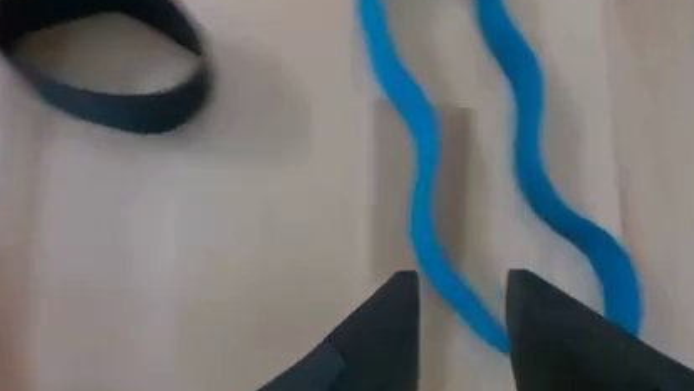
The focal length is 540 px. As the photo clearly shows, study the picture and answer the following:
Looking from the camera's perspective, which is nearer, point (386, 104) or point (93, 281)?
point (93, 281)

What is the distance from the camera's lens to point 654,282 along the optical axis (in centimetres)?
16.0

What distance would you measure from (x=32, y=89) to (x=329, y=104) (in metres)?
0.07

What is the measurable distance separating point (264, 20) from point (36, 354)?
0.338 feet

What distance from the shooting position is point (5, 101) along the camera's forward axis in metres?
0.15

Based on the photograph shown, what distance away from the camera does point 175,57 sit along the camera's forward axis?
155 millimetres

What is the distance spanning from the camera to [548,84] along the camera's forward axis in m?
0.17

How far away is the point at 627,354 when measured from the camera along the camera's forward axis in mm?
65

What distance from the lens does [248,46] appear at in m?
0.16

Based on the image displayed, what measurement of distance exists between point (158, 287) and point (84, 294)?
0.02 meters

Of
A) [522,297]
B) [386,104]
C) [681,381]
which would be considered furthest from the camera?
[386,104]

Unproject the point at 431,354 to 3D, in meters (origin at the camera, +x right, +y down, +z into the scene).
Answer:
(0.023, 0.043, 0.145)

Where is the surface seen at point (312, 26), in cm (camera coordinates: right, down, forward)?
(-1.0, -5.0, 16.4)

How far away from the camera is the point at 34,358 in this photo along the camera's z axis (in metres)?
0.13

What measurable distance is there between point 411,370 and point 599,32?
151 mm

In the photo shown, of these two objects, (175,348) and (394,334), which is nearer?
(394,334)

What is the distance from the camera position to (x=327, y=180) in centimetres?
15.3
